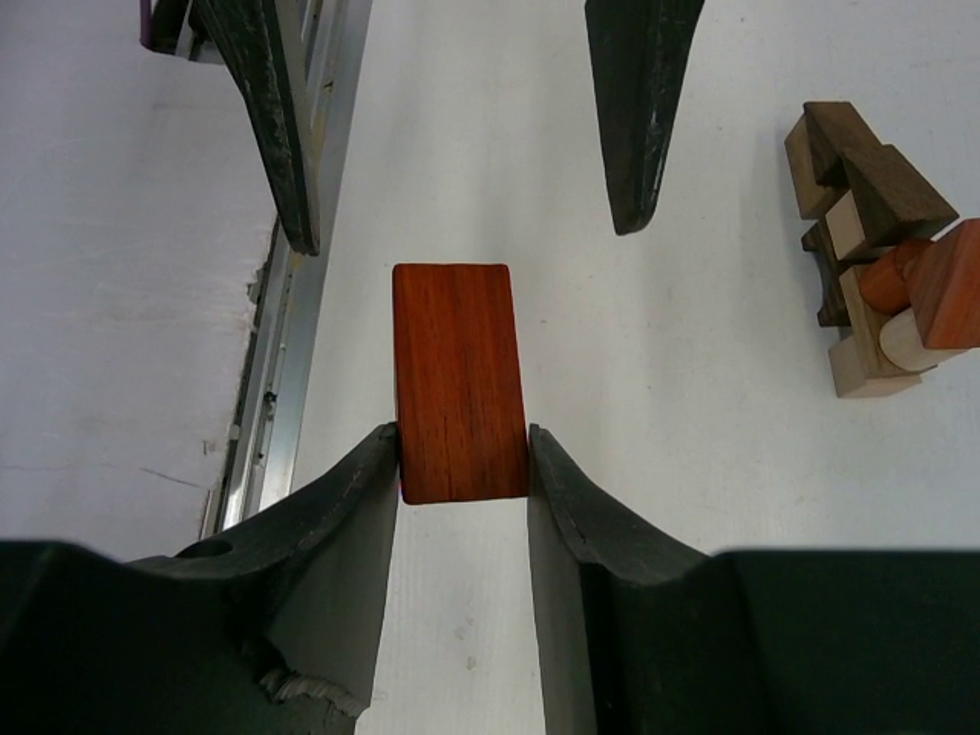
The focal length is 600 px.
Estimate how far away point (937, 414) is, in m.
0.338
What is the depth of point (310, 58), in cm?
43.0
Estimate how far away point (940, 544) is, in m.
0.319
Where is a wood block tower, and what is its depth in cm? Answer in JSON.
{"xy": [881, 291], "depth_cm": 29.7}
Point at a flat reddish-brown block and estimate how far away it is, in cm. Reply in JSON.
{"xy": [458, 382], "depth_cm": 14.3}
